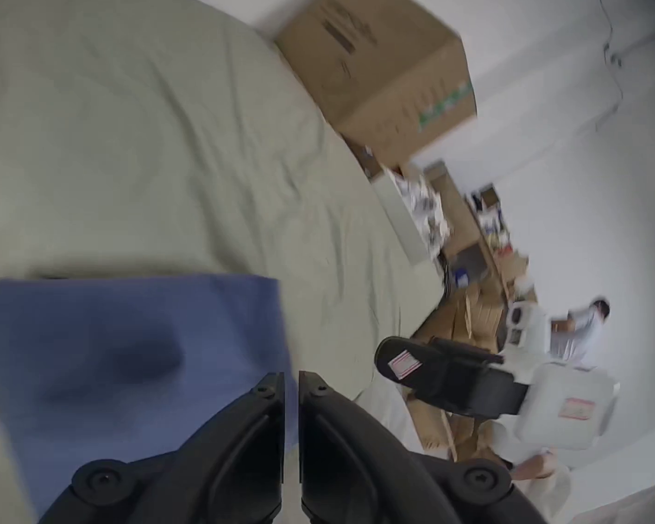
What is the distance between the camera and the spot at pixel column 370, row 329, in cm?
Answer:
40.5
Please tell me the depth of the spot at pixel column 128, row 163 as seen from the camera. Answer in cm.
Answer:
19.0
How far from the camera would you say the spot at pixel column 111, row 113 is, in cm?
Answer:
18.6
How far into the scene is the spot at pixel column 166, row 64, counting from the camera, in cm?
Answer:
28.0
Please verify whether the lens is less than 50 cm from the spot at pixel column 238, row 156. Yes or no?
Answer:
Yes
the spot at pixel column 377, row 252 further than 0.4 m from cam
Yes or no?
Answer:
Yes
